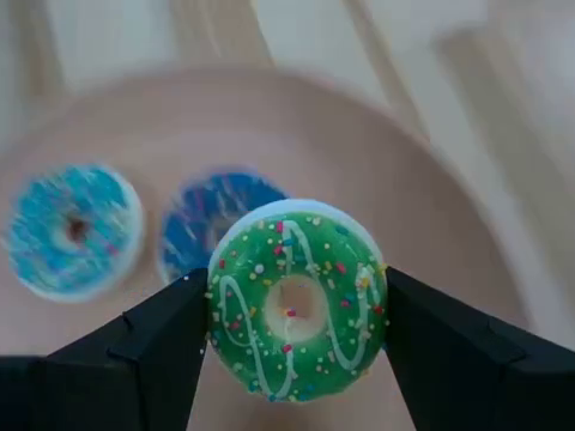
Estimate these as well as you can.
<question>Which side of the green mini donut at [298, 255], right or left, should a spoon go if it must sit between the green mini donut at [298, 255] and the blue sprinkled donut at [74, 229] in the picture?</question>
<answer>left</answer>
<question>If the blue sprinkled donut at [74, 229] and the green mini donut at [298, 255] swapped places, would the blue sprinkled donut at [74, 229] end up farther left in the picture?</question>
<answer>no</answer>
